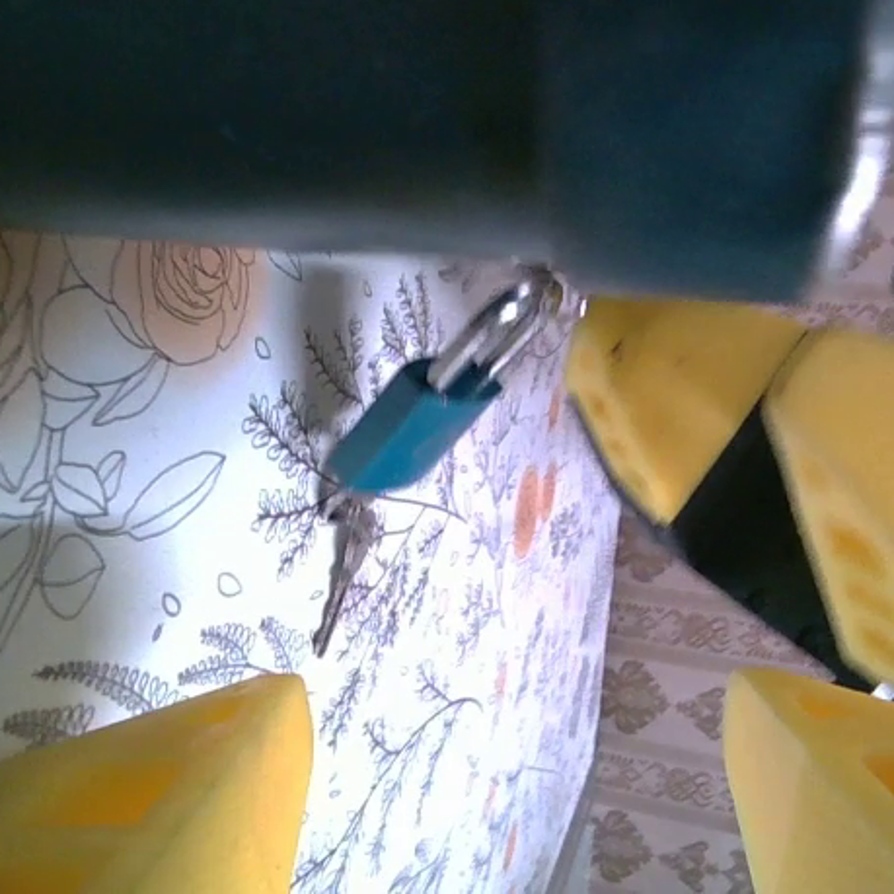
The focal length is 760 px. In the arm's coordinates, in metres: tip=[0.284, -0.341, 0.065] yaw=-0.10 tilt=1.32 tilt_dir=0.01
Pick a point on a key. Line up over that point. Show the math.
Key: pixel (337, 567)
Going straight down, the gripper lands at: (176, 648)
Error right in the image ≈ 0.045 m
Error up in the image ≈ -0.013 m (measured in the arm's xy plane; from this camera angle, the point appears above the landing spot)
Image right, in the arm's axes = (cos(yaw), sin(yaw)) = (cos(-0.10), sin(-0.10)) = (0.995, -0.100)
Image up, in the arm's axes = (-sin(yaw), cos(yaw)) = (0.100, 0.995)
Move = error right × image right + error up × image up = 0.045 × (0.995, -0.100) + (-0.013) × (0.100, 0.995) = (0.043, -0.017) m
Goal = tip + move = (0.284, -0.341) + (0.043, -0.017) = (0.327, -0.358) m
Length of the move = √(0.043² + (-0.017)²) = 0.046 m
Lined up before the move (within 0.02 m)? 0.046 ≥ 0.02, so no
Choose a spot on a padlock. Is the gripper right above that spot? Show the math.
Padlock: pixel (408, 427)
Going straight down, the gripper lands at: (176, 648)
Error right in the image ≈ 0.034 m
Error up in the image ≈ 0.022 m
Image right, in the arm's axes = (cos(yaw), sin(yaw)) = (cos(-0.10), sin(-0.10)) = (0.995, -0.100)
Image up, in the arm's axes = (-sin(yaw), cos(yaw)) = (0.100, 0.995)
Move = error right × image right + error up × image up = 0.034 × (0.995, -0.100) + 0.022 × (0.100, 0.995) = (0.036, 0.018) m
Goal = tip + move = (0.284, -0.341) + (0.036, 0.018) = (0.320, -0.323) m
Length of the move = √(0.036² + 0.018²) = 0.040 m
Lined up (within 0.02 m)? 0.040 ≥ 0.02, so no
